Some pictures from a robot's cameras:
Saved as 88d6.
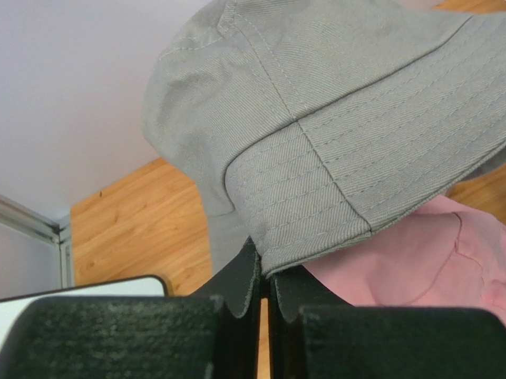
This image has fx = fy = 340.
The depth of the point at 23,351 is three centimetres.
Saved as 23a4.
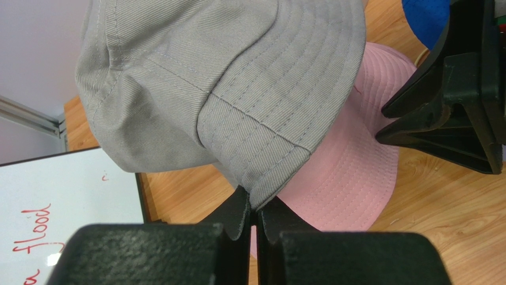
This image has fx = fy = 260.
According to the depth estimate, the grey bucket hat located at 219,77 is eleven centimetres from the camera.
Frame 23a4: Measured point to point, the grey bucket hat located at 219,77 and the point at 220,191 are thirty-three centimetres apart.
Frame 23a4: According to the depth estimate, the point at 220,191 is forty-one centimetres from the camera.
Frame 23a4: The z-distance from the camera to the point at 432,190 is thirty-two centimetres.
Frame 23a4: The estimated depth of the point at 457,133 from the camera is sixteen centimetres.
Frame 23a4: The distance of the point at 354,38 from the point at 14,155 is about seventy-one centimetres.
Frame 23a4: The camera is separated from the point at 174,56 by eleven centimetres.
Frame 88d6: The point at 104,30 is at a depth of forty-seven centimetres.
